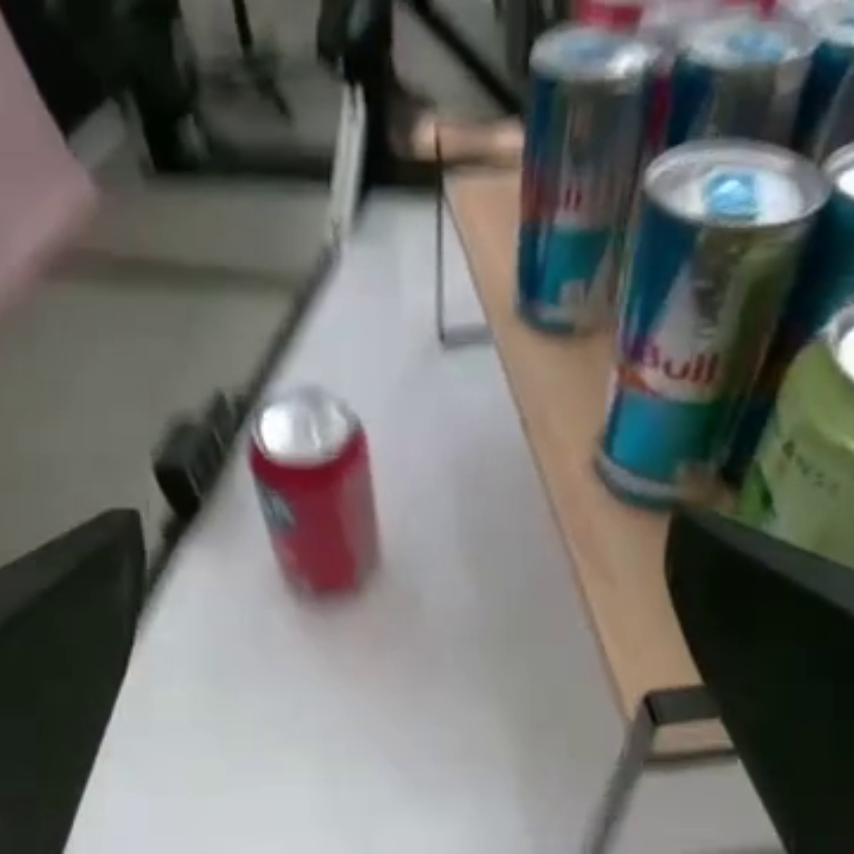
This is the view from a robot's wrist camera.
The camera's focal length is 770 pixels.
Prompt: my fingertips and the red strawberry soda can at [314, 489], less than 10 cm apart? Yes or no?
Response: No

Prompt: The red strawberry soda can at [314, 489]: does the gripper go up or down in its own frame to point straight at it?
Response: Down

